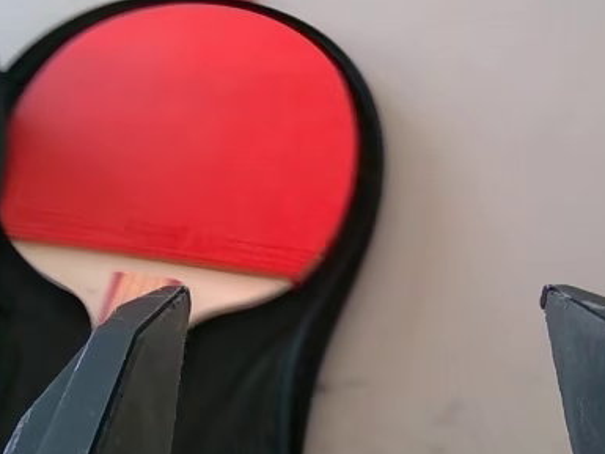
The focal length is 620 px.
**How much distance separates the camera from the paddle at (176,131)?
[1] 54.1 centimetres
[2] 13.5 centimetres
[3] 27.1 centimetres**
3

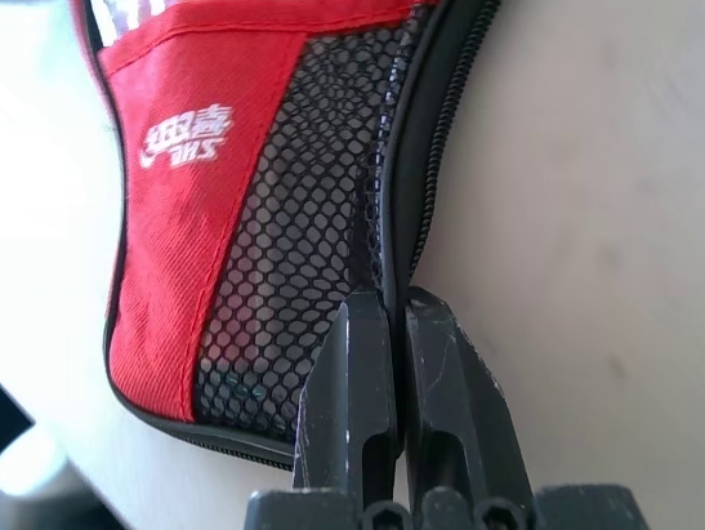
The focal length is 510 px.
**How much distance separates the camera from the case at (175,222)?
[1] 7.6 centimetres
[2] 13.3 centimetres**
2

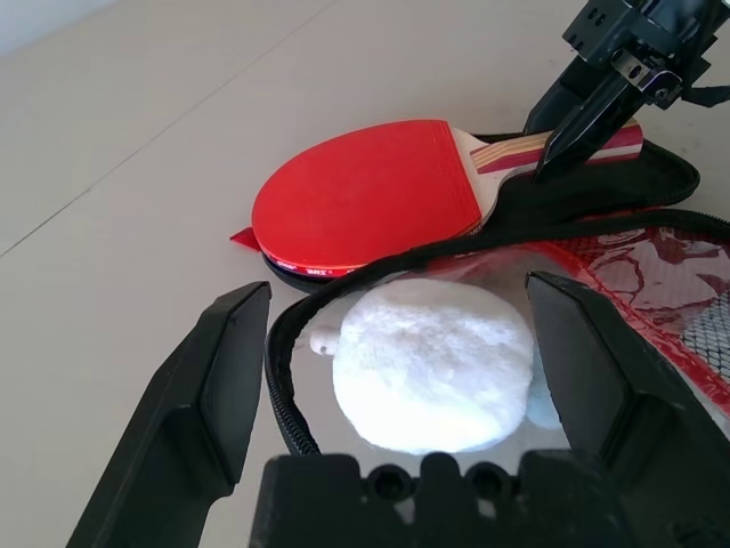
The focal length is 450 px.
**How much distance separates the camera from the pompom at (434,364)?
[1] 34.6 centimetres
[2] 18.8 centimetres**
2

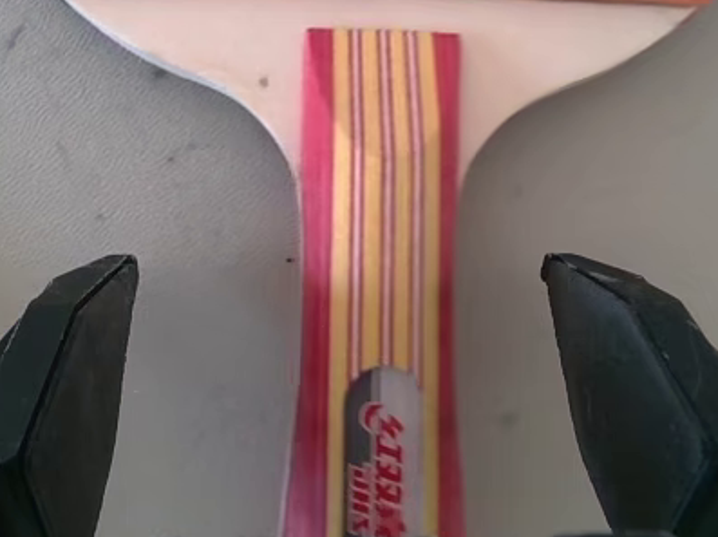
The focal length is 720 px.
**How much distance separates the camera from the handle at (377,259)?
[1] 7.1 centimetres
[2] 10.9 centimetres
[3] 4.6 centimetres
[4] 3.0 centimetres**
2

